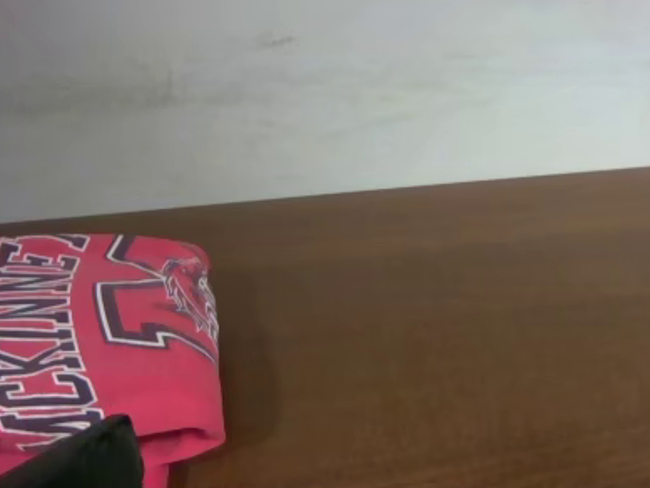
[request] Distance of the spot at x=223, y=203 from the lens, in mm?
[reply] 641 millimetres.
[request] In three-dimensional space, how far apart are the spot at x=214, y=134 and the spot at x=355, y=468, in mm?
[reply] 412 millimetres.
[request] Let me check the distance from the spot at x=478, y=198 to the spot at x=52, y=361. Give it in mm.
[reply] 436 millimetres.
[request] What is the Euclidean distance between the spot at x=467, y=234 and the spot at x=223, y=203, in mm?
[reply] 283 millimetres.
[request] which is nearer, the spot at x=355, y=468 or the spot at x=478, y=198
[reply] The spot at x=355, y=468.
